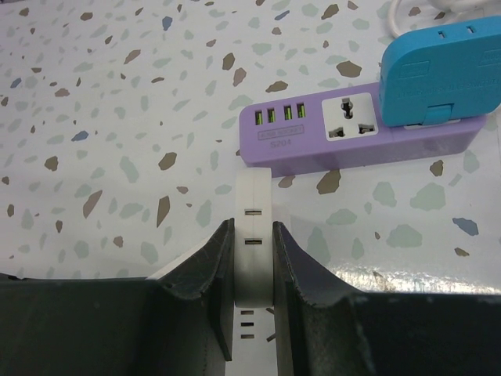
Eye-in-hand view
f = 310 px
How far apart, point to point, are the purple power strip at pixel (313, 149) and the blue adapter at pixel (438, 70), in mm? 82 millimetres.
how big is the charger lengthwise
Answer in mm. 62 millimetres.
Ignore everything else; how wide is the charger, in mm? 14 millimetres.
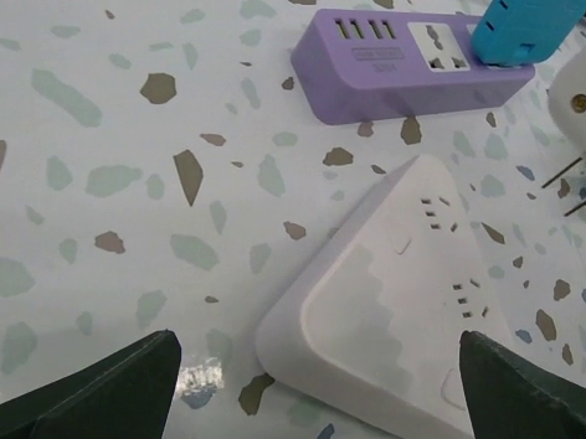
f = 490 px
How far apart, point to point, are the purple power strip at pixel (405, 53) and the blue adapter at pixel (533, 10), in mm? 73 millimetres.
Ignore everything else; how wide is the purple power strip at pixel (405, 53), in mm? 57 millimetres.
